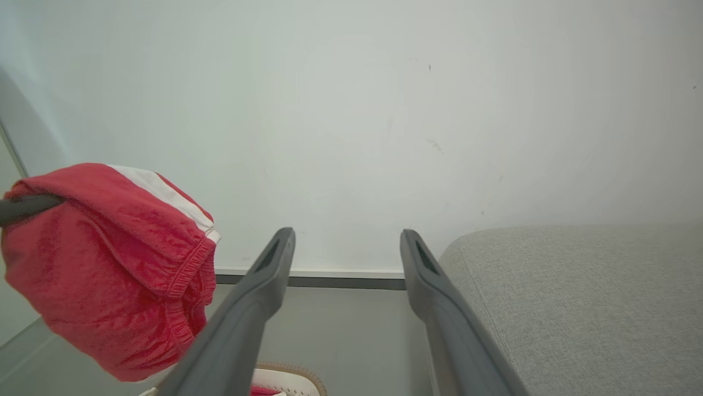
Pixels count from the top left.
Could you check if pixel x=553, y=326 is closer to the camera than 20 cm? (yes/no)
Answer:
No
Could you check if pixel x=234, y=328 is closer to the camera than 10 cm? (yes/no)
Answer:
Yes
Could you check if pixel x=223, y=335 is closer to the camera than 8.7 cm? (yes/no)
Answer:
Yes
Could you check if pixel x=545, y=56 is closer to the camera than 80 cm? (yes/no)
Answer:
Yes
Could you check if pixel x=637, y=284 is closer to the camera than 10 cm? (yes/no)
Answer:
No
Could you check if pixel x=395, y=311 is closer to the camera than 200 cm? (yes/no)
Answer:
Yes
